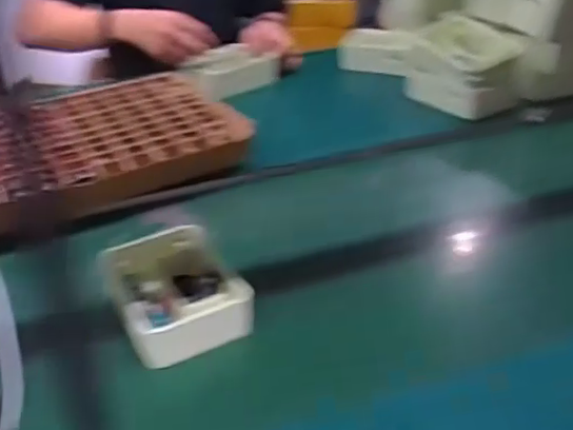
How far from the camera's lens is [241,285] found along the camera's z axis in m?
0.628

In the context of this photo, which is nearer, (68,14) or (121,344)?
(121,344)

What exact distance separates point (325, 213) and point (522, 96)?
0.389 metres

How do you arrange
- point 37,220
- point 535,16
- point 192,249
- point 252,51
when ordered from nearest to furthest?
point 192,249
point 37,220
point 535,16
point 252,51

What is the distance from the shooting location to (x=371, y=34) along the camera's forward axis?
1.129 meters

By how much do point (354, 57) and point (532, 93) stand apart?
0.959ft

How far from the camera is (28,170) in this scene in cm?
79.5

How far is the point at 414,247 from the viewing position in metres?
0.806

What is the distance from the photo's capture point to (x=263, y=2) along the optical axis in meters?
1.352

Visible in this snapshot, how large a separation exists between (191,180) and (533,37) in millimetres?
582

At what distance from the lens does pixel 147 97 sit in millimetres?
989

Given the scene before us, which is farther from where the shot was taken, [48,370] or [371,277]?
[371,277]

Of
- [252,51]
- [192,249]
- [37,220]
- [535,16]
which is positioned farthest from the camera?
[252,51]

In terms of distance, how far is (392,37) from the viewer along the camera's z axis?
111.2cm

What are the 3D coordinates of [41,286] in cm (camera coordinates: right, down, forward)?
(-30.2, 8.8, 79.5)

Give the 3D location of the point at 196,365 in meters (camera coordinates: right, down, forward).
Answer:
(-0.091, 0.151, 0.659)

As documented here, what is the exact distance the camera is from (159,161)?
0.817 m

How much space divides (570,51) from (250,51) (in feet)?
1.665

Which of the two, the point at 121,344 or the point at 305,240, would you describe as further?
the point at 305,240

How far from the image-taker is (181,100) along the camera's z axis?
0.979 meters

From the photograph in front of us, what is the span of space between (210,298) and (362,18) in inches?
72.76

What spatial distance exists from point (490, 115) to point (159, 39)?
0.527m

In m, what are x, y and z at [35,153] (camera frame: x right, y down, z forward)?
(-0.323, -0.079, 0.825)
